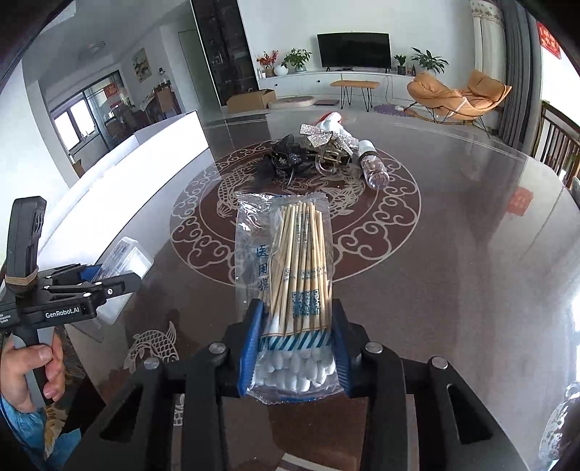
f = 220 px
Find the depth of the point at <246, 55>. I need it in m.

2.258 meters

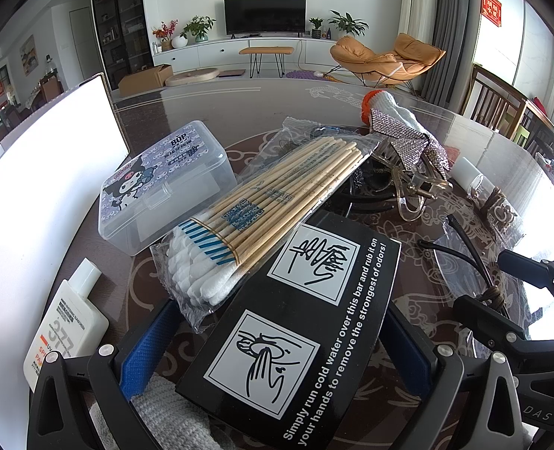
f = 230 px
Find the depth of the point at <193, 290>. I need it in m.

0.090 meters

